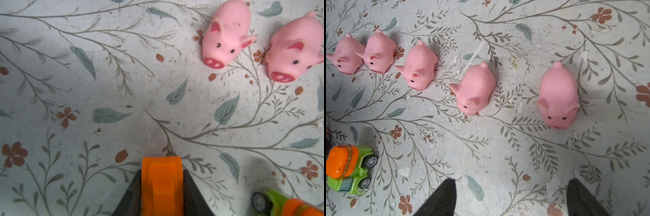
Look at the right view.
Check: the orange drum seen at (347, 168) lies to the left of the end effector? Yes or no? Yes
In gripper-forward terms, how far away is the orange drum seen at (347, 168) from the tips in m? 0.069
